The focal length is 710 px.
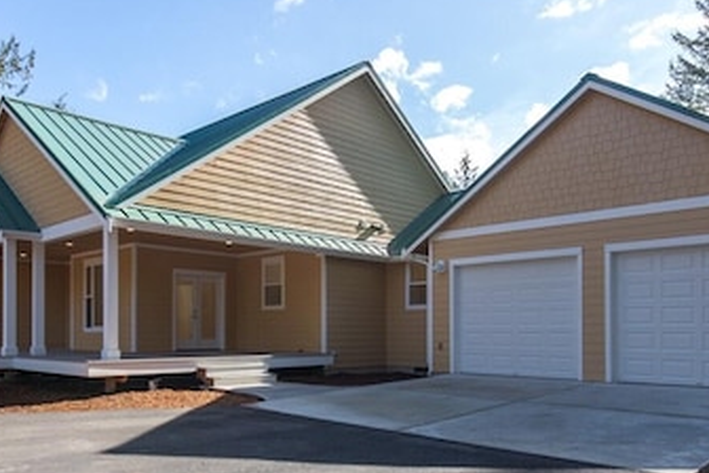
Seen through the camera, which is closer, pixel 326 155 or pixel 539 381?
pixel 539 381

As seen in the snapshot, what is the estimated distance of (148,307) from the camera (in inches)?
597

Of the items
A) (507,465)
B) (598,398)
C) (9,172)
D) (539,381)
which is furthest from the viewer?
(9,172)

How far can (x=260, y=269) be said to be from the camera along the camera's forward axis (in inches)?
651

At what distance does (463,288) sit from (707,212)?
4.41m

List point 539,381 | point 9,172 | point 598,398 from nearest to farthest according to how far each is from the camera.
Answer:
1. point 598,398
2. point 539,381
3. point 9,172

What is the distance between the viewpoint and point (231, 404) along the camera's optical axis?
10.4 metres

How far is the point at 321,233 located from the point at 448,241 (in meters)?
3.20

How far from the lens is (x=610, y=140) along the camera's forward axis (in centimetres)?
1200

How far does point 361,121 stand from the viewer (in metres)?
17.9

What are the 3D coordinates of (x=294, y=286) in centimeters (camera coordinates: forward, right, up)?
(1583, -137, -113)

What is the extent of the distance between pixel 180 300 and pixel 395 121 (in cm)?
725

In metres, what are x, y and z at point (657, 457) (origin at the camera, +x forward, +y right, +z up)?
(6.48, 2.71, -2.00)

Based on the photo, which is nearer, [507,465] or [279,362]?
[507,465]

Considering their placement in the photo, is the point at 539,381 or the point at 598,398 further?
the point at 539,381

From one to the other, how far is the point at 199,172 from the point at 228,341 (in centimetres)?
486

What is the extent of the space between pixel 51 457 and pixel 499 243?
8706 millimetres

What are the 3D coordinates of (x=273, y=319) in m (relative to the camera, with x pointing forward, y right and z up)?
(16.13, -1.88, -1.93)

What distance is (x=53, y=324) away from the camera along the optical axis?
57.8 ft

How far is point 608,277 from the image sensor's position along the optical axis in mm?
11539

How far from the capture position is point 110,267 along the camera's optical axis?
1160 cm

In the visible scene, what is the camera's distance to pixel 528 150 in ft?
42.2

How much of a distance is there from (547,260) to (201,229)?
6181 mm
